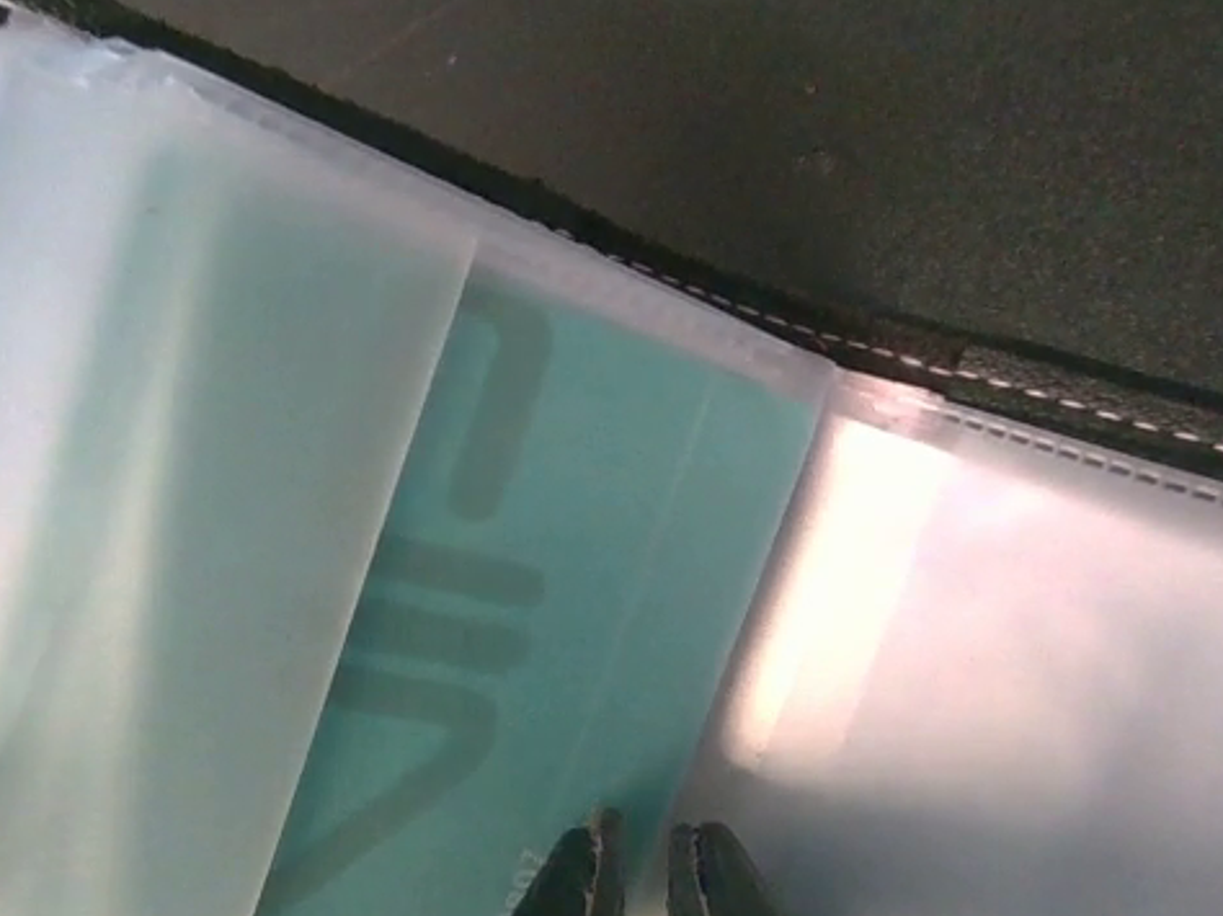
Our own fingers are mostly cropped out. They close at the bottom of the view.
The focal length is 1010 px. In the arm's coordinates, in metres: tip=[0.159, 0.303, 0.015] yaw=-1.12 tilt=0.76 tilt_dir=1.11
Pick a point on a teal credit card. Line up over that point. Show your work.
Teal credit card: at (594, 486)
Spot straight below the gripper: (665, 873)
Error right in the image ≈ 0.006 m, after correcting for the viewing angle (in raw pixels, the point is left of the landing spot)
Error up in the image ≈ 0.035 m
Image right, in the arm's axes = (cos(yaw), sin(yaw)) = (cos(-1.12), sin(-1.12)) = (0.436, -0.900)
Image up, in the arm's axes = (-sin(yaw), cos(yaw)) = (0.900, 0.436)
Move = error right · image right + error up · image up = 0.006 · (0.436, -0.900) + 0.035 · (0.900, 0.436) = (0.034, 0.010) m
Target = tip + move = (0.159, 0.303) + (0.034, 0.010) = (0.193, 0.313) m
Distance to move = √(0.034² + 0.010²) = 0.035 m
Already lined up (within 0.02 m)? 0.035 ≥ 0.02, so no
